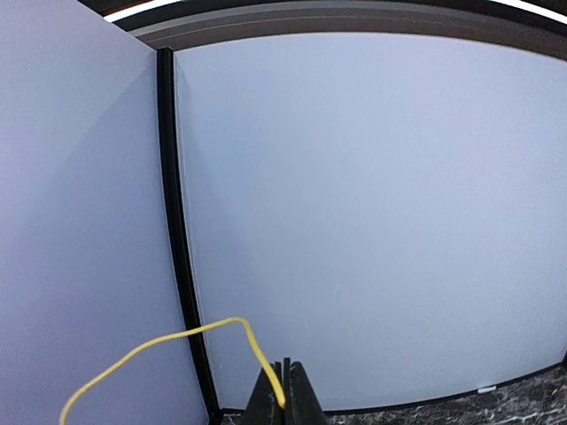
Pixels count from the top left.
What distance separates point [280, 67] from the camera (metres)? 0.576 m or so.
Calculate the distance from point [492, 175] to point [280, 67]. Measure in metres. Somewhere around 0.530 m.
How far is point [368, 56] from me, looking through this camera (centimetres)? About 55.4 cm.
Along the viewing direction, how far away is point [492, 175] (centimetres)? Looks like 57.1 cm.
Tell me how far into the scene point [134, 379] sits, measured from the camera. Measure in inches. 16.8 in from the camera.
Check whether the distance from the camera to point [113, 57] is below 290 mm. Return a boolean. false
